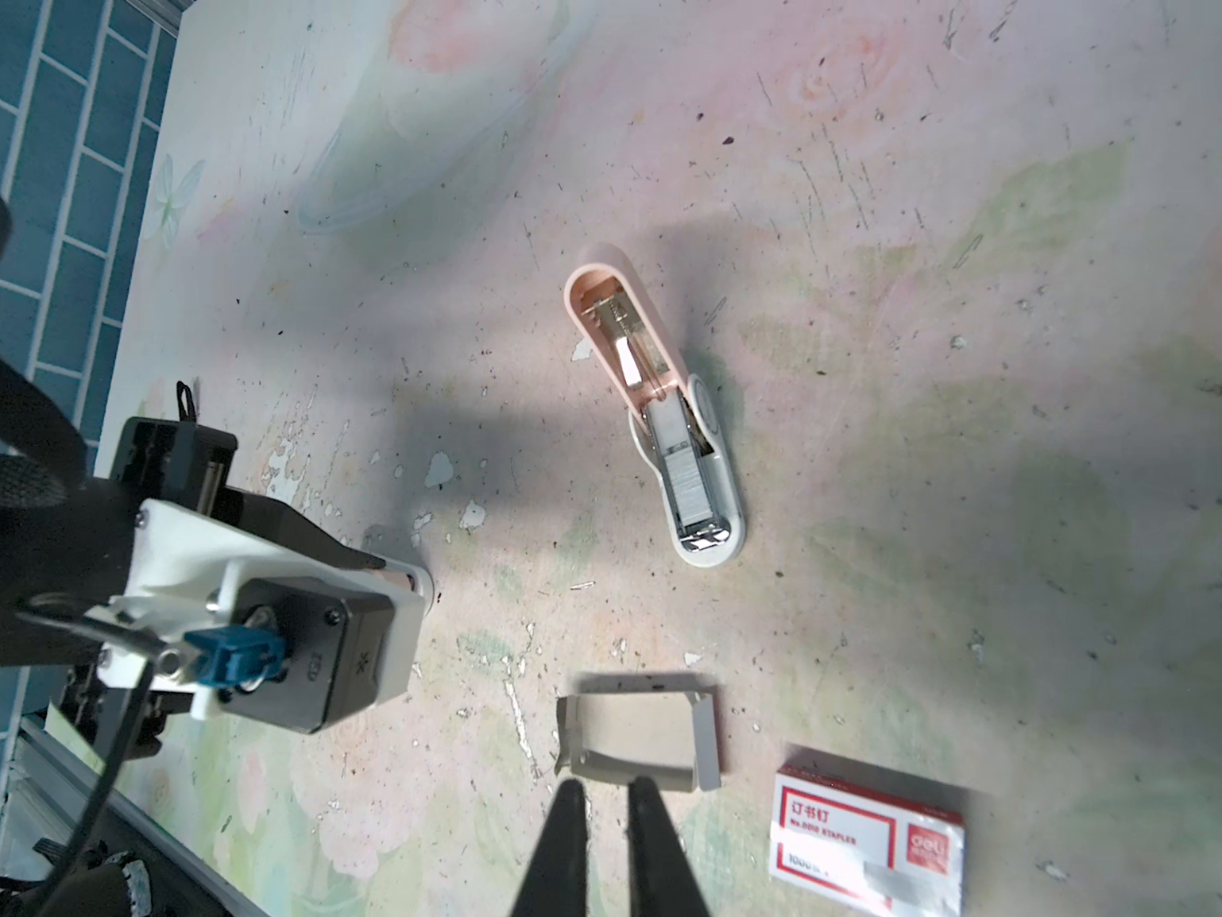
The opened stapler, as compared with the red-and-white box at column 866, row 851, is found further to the left in the image.
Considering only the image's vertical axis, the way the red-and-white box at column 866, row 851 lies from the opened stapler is down.
